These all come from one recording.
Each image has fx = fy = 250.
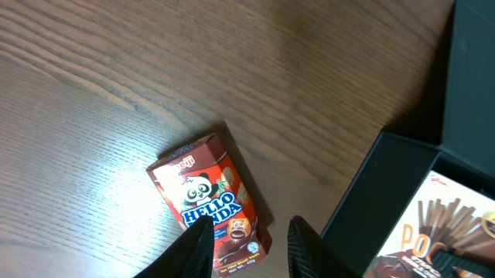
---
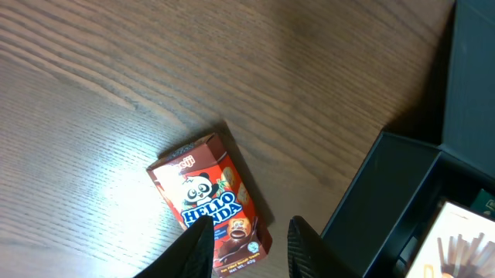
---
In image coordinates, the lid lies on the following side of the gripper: right.
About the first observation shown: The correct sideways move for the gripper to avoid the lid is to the left.
